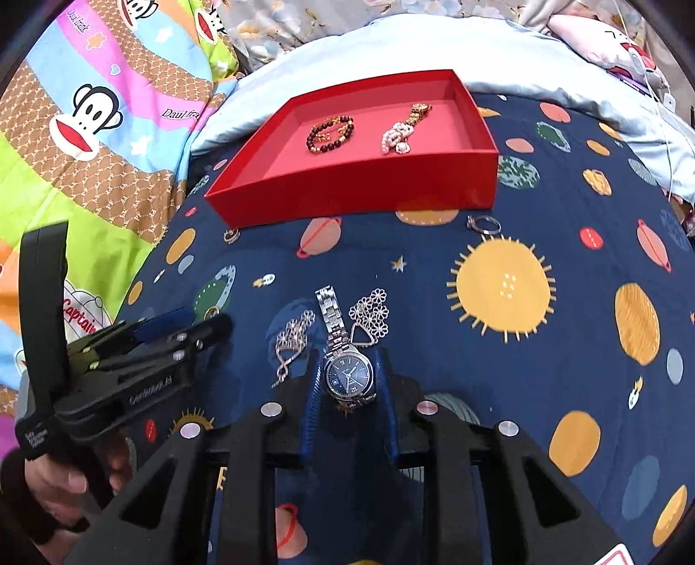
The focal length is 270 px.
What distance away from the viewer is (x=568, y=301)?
0.124 metres

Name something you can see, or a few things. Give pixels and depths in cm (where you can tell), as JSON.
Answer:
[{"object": "red tray", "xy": [347, 191], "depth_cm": 18.7}, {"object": "silver ring", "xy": [484, 225]}, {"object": "dark bead bracelet", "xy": [330, 133]}, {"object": "pearl bracelet", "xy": [397, 134]}, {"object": "silver watch", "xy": [350, 374], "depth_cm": 12.0}, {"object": "space-print blanket", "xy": [565, 391], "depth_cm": 10.2}]

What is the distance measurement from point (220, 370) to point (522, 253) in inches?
8.87

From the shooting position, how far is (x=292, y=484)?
0.122m

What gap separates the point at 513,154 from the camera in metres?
0.198

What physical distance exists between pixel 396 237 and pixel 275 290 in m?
0.097

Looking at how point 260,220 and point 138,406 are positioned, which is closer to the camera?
point 138,406

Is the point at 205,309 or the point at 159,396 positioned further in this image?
the point at 205,309

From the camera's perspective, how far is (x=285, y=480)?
0.124m

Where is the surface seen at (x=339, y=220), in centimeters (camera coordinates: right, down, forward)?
(-0.8, -5.8, 21.0)

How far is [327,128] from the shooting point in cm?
31.5

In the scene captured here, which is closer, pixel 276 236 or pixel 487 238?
pixel 487 238

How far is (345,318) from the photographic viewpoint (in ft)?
0.548

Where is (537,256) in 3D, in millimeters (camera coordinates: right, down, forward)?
(124, -24, 144)

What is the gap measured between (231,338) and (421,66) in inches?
18.59

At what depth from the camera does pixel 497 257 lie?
154 mm

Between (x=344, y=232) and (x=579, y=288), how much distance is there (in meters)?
0.175

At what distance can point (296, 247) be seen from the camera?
0.212 m
